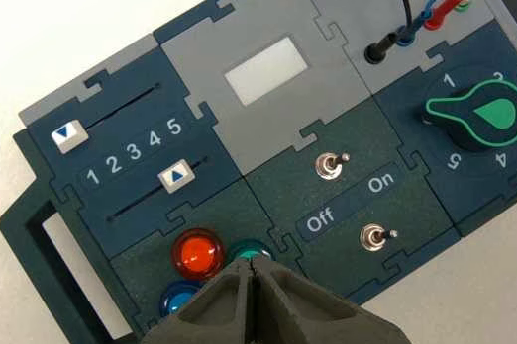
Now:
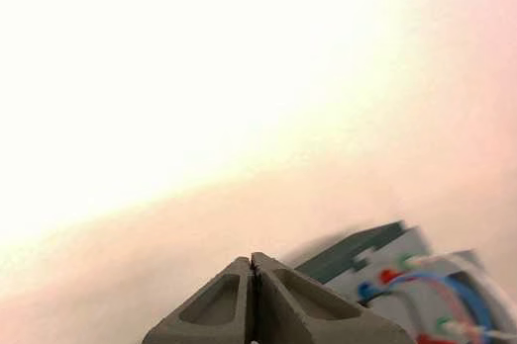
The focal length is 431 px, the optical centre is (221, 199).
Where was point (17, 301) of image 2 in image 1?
hidden
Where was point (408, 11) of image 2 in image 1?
out of view
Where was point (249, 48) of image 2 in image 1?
out of view
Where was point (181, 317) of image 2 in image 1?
on the gripper
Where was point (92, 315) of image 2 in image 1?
hidden
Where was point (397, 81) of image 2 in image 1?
out of view
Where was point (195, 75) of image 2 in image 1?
out of view
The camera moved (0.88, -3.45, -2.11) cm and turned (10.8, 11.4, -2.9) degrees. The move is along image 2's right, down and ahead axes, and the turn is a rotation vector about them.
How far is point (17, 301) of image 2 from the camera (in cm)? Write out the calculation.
Match in image 1: hidden, so can't triangulate
Estimated depth ≈ 34.4 cm
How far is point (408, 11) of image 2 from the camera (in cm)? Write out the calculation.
Match in image 1: out of view, so can't triangulate
Estimated depth ≈ 50.9 cm
